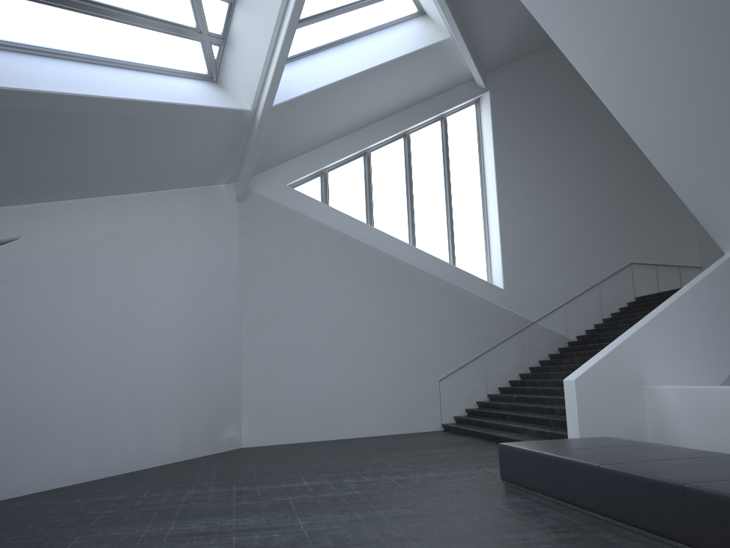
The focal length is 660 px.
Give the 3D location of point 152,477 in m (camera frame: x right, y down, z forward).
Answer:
(-3.35, 3.21, 10.45)

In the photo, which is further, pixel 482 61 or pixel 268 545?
pixel 482 61

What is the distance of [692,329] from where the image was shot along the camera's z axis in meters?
12.8

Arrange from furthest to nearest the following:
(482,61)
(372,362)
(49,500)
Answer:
(482,61)
(372,362)
(49,500)

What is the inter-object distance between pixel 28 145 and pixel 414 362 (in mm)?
10539

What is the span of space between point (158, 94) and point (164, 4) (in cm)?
150

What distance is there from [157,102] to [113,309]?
3547mm

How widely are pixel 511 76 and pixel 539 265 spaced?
5.73 metres

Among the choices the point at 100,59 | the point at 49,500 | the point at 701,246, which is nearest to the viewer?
the point at 49,500

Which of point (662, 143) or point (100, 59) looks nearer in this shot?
point (100, 59)

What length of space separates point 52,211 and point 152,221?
87.1 inches

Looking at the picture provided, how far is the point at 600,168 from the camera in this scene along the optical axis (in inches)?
833

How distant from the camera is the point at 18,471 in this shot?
30.1ft

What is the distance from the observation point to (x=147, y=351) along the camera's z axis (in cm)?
1194

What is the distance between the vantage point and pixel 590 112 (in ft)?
70.0

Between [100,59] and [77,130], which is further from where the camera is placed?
[100,59]

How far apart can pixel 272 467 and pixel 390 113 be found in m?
10.2

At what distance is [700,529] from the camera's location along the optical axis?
466 cm

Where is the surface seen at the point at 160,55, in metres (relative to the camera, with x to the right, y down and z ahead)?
(-3.68, -3.95, 12.01)

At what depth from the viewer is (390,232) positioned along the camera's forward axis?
1792 cm

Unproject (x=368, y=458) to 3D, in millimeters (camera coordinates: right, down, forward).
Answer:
(60, 3283, 11810)

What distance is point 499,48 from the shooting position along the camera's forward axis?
62.0 feet

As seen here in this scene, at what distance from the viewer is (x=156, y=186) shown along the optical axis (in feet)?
41.6
